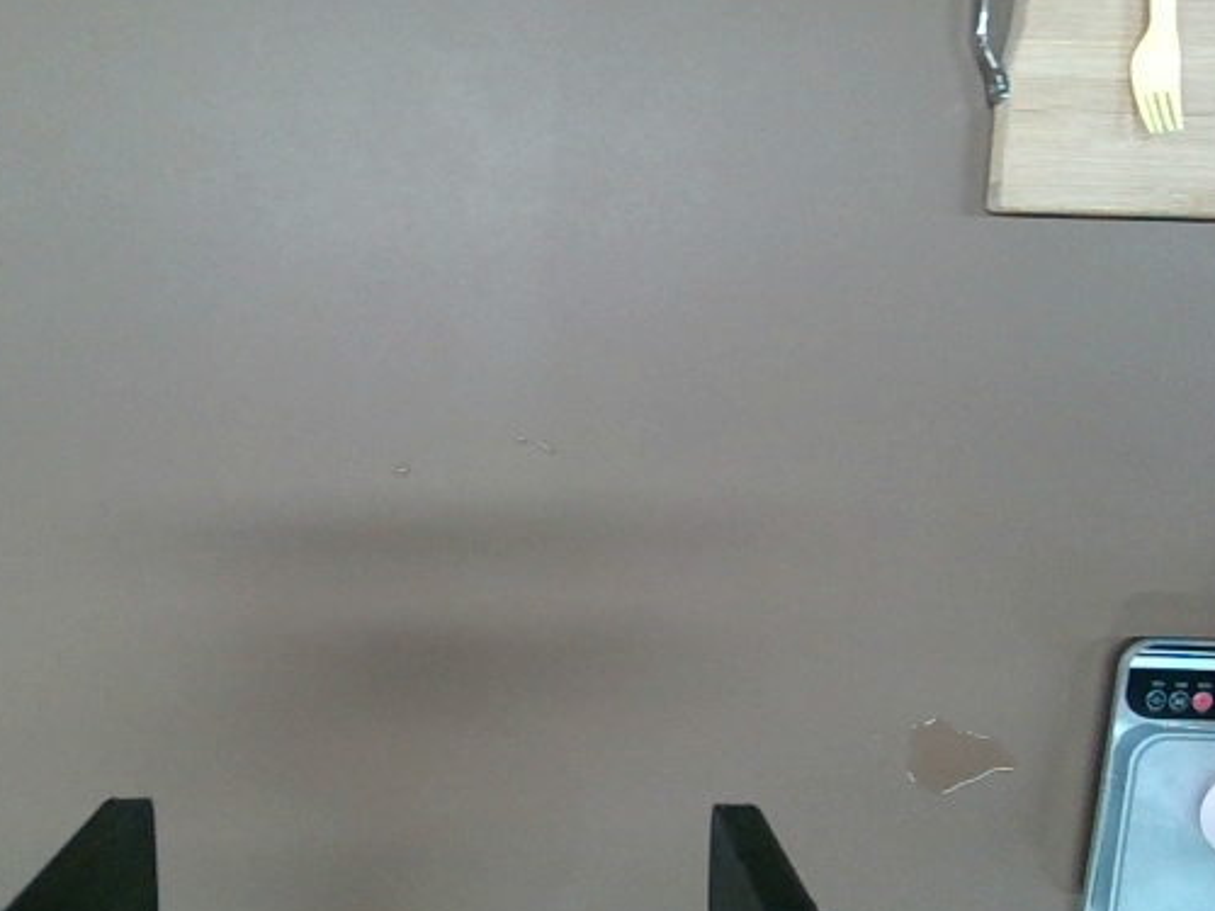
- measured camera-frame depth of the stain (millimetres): 602
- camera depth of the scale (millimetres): 573
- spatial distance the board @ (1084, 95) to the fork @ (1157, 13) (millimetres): 53
